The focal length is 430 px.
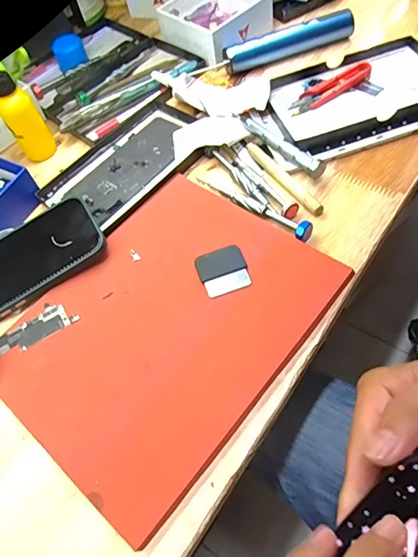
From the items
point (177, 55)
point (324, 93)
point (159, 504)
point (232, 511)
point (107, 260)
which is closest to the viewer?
point (159, 504)

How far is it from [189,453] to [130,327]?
0.351 ft

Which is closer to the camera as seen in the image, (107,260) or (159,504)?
(159,504)

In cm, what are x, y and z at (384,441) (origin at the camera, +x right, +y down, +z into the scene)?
(8.7, 8.1, 21.1)

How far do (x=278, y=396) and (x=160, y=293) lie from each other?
4.89 inches

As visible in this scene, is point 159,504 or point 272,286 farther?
point 272,286

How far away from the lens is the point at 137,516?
267 mm

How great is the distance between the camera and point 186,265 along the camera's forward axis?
0.360m

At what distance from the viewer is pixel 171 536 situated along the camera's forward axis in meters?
0.265

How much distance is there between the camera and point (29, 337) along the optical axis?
1.131 ft

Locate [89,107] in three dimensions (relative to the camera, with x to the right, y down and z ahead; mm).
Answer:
(-133, -189, 472)

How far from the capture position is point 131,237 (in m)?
0.382

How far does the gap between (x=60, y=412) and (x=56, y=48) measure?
444 millimetres

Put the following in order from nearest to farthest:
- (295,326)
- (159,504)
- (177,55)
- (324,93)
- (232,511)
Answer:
(159,504) < (295,326) < (324,93) < (177,55) < (232,511)

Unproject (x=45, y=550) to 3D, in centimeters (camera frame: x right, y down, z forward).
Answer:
(-10.4, 17.2, 27.0)

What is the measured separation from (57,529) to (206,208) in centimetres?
27.0

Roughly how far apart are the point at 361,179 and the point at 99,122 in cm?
28.3

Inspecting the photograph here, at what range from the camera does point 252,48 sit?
474mm

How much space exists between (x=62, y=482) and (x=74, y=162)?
31.2 cm

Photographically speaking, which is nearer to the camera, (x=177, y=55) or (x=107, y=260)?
(x=107, y=260)

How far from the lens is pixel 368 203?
0.380 meters

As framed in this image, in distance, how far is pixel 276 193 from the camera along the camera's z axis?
388 mm

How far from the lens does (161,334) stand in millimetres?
334
